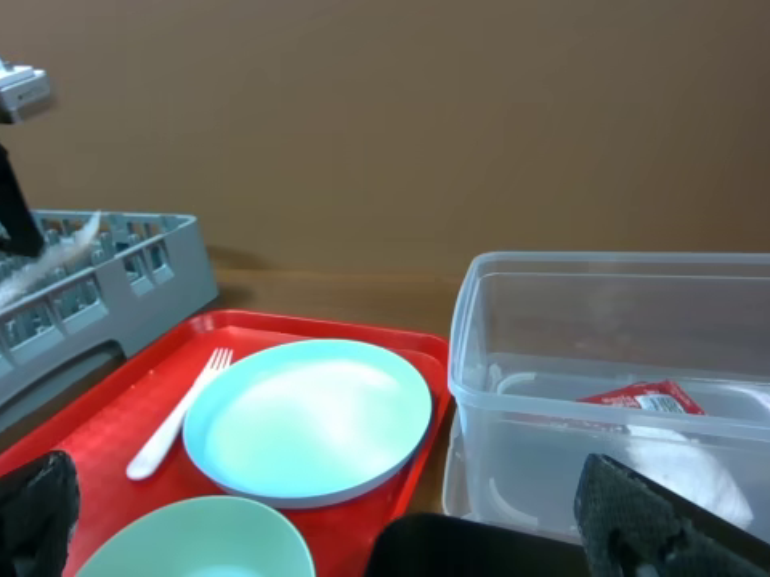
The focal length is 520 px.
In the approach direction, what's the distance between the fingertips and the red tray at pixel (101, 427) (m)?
Around 0.267 metres
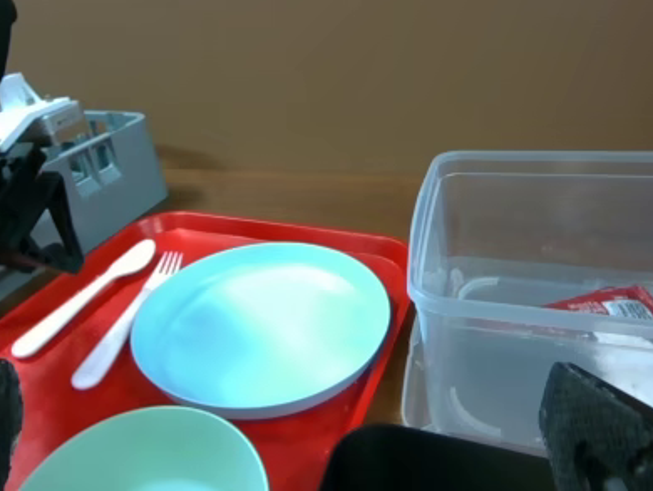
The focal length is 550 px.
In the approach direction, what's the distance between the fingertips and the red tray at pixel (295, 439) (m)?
Around 0.149 metres
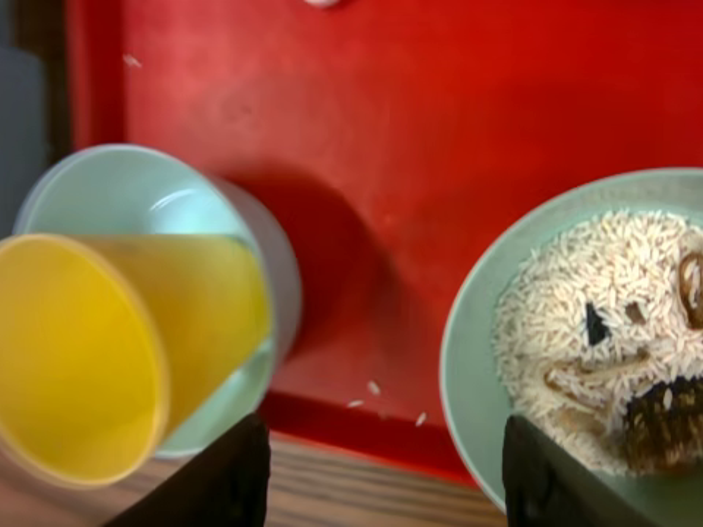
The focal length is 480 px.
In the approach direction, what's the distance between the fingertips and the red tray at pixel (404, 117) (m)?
Around 0.122 metres
